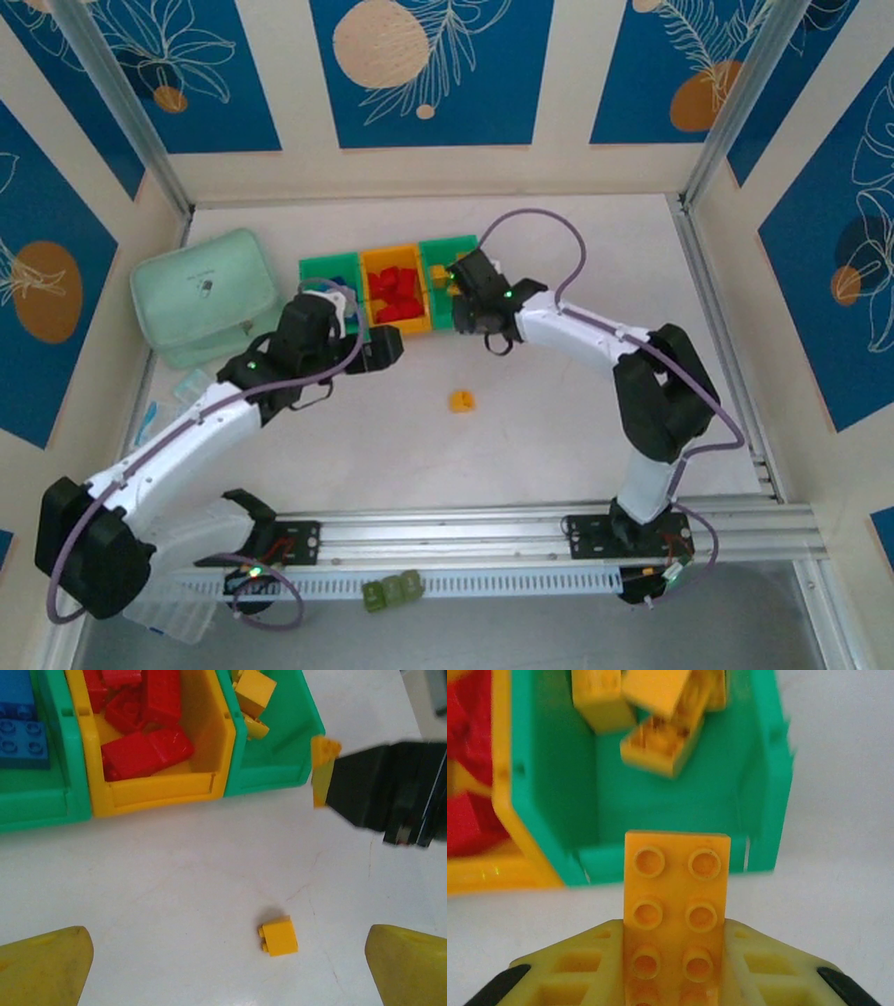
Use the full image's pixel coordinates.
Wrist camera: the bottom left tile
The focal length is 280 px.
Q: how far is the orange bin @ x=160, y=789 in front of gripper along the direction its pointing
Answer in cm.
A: 15.4 centimeters.
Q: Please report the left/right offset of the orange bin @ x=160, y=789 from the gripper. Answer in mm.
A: Roughly 55 millimeters left.
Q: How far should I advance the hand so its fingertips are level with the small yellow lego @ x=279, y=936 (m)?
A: Roughly 0.137 meters.
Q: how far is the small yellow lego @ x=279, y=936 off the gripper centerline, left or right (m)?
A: Close to 0.054 meters right.
